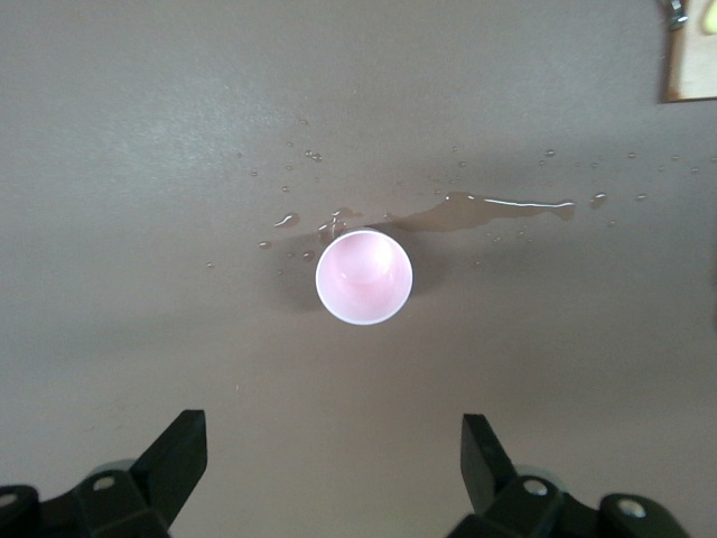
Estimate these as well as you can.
Would nudging the spill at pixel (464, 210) a little to the right in the camera's view make the gap between the spill and the gripper larger or smaller?
Larger

Suppose a grasp at the current spot misses the spill. Seen from the camera, which side of the empty grasp is the spill on, left or right?
Right

